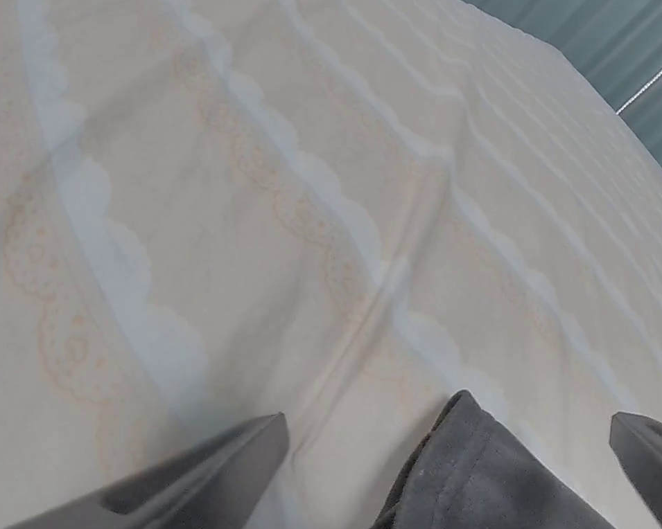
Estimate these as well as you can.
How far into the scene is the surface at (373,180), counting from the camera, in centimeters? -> Approx. 15.8 cm
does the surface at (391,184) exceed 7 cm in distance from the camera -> Yes
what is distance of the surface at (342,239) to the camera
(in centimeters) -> Approx. 13.4 cm
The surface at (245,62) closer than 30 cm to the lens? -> Yes
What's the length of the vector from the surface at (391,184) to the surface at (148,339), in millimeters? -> Approx. 115 mm
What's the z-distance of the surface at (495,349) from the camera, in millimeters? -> Approx. 135 mm
